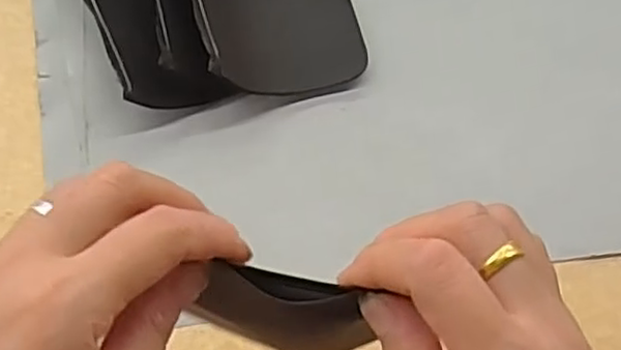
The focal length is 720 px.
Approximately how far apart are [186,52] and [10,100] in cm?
15.0

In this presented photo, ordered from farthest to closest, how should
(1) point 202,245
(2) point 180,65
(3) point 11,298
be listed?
1. (2) point 180,65
2. (1) point 202,245
3. (3) point 11,298

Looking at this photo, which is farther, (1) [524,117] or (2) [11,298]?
(1) [524,117]

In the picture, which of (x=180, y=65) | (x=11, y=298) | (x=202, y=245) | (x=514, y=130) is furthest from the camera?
(x=514, y=130)

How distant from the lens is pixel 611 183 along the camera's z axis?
23.67 inches

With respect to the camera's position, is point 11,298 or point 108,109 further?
point 108,109

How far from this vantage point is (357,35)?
60.3cm

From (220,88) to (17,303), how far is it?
403 mm

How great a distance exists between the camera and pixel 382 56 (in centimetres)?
60.7

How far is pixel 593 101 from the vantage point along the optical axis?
62.5 cm

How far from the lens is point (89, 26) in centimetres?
57.9

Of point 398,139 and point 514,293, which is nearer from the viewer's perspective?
point 514,293

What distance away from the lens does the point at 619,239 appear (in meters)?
0.589

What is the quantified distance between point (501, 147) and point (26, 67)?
1.303ft

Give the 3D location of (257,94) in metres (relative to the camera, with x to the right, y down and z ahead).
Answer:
(-0.044, -0.065, 0.578)

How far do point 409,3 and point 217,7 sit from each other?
0.567 feet

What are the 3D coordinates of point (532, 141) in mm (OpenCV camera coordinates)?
(185, -29, 611)

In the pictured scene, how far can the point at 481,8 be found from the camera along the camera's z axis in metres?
0.646

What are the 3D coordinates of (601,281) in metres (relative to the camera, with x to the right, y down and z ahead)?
(0.219, 0.079, 0.560)

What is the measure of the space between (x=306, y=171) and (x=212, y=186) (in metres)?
0.077

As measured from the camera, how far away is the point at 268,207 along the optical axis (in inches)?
22.74

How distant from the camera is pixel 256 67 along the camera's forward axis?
1.895 ft

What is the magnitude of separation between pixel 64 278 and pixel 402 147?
0.431 m
